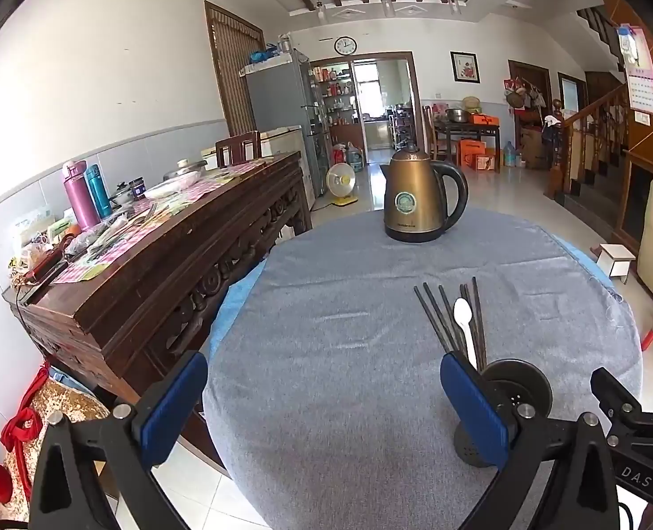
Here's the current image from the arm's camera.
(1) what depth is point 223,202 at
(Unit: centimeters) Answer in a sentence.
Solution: The depth of point 223,202 is 53.7 cm.
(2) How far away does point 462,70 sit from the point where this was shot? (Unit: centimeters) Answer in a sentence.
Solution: The range from the camera to point 462,70 is 335.0 cm.
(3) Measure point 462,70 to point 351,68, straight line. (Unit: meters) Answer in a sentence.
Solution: The actual distance between point 462,70 and point 351,68 is close to 1.926 m.
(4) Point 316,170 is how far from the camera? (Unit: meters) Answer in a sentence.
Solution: Measured from the camera, point 316,170 is 2.972 m away.
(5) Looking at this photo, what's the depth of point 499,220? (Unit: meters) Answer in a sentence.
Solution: Point 499,220 appears at a camera distance of 0.682 m.
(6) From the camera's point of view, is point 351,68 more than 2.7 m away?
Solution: Yes
